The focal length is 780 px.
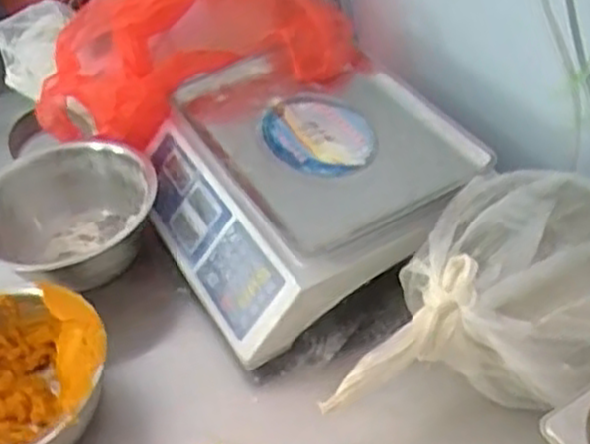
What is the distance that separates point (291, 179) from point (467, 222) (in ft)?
0.654

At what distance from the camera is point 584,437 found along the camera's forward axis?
0.583 metres

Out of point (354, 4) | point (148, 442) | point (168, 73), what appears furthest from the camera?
point (354, 4)

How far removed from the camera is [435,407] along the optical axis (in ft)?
2.498

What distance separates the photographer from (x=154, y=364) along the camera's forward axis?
87.3 centimetres

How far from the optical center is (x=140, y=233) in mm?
888

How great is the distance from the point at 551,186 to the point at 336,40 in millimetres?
328

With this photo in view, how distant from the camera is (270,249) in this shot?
765 millimetres

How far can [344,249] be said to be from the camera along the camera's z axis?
752 millimetres

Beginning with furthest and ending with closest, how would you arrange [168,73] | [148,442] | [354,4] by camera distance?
[354,4] > [168,73] > [148,442]

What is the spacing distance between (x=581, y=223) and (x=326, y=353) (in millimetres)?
279

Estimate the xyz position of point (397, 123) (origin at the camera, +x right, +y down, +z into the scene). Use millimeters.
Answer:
(108, -104, 832)

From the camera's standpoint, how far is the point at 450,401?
76.0 cm

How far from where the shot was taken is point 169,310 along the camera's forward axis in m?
0.896

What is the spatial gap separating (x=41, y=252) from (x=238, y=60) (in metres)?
0.332

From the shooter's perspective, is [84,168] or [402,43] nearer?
[84,168]

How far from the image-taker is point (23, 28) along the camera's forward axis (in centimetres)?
105.2

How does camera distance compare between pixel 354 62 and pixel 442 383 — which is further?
pixel 354 62

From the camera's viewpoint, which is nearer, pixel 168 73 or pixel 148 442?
pixel 148 442

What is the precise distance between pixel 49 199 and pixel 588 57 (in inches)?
24.34

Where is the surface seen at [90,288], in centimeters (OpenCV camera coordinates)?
(-23.1, 7.5, 89.4)

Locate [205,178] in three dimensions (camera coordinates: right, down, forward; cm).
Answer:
(-9.8, -4.8, 86.9)

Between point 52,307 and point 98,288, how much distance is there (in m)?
0.112
